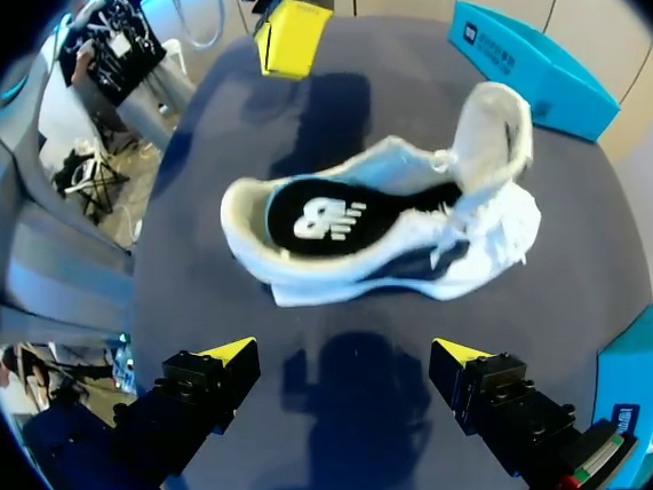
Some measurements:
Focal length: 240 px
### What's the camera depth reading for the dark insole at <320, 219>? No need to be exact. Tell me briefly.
The dark insole at <320, 219> sits about 7 inches away.

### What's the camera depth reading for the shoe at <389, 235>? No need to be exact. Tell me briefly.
The shoe at <389, 235> sits about 5 inches away.

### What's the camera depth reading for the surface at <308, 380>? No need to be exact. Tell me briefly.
The surface at <308, 380> sits about 8 inches away.

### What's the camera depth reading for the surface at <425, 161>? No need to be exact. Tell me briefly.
The surface at <425, 161> sits about 6 inches away.

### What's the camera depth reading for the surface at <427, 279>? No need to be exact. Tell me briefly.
The surface at <427, 279> sits about 7 inches away.

